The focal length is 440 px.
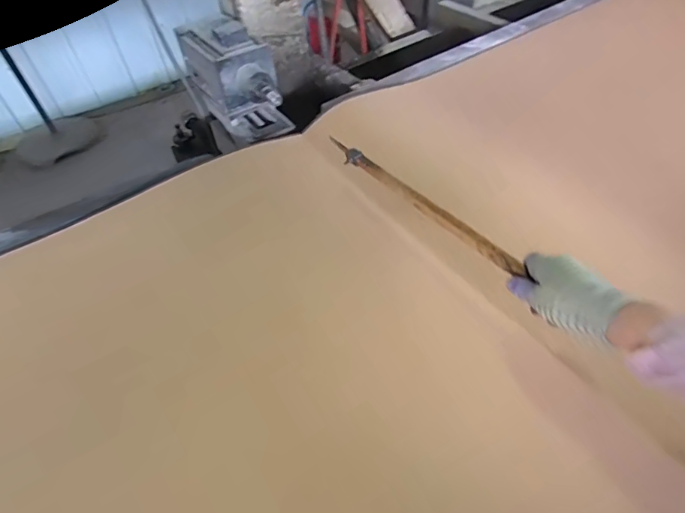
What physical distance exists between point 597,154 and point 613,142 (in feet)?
0.145

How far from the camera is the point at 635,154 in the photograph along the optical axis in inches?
42.37

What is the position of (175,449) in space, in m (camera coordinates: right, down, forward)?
(-0.173, 0.201, 0.453)

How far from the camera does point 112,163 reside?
2236mm

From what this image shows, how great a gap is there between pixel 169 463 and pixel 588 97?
1.370 m

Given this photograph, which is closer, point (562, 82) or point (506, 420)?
point (506, 420)

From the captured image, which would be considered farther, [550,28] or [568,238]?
[550,28]

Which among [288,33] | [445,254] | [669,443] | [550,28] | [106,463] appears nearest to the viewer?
[106,463]

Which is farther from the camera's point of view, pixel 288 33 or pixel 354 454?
pixel 288 33

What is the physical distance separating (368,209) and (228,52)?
1.620 ft

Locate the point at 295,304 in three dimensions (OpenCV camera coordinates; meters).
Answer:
(-0.067, 0.069, 0.627)

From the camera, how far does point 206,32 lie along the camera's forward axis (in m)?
1.072

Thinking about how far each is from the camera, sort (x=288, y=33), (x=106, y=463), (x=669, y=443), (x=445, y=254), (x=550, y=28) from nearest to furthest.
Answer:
(x=106, y=463) < (x=669, y=443) < (x=445, y=254) < (x=288, y=33) < (x=550, y=28)

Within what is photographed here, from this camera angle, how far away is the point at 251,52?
1.022 meters

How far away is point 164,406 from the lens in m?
0.473

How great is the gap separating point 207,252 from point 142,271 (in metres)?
0.088

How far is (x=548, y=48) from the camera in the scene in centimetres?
137.0

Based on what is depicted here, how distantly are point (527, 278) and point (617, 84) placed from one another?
3.610 feet

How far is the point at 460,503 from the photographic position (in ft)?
1.787

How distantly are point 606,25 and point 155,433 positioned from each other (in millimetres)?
1751

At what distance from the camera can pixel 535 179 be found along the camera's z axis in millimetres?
1199

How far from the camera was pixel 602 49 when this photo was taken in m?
1.402

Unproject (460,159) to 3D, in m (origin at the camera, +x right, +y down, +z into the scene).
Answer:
(0.337, -0.277, 1.244)
